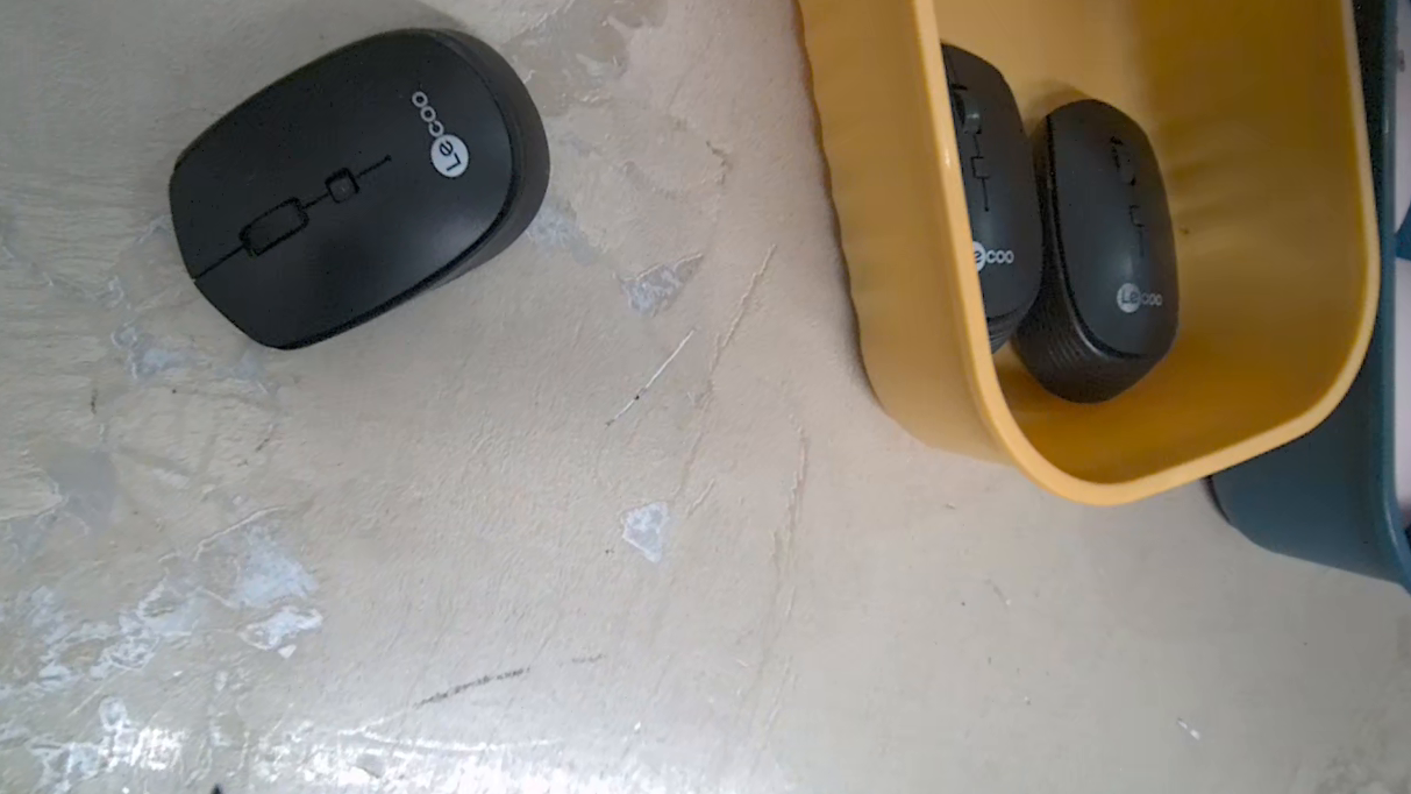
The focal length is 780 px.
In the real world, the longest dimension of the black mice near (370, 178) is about 3.7 inches.
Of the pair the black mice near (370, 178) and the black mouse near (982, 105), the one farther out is the black mouse.
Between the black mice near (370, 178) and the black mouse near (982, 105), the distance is 7.4 inches.
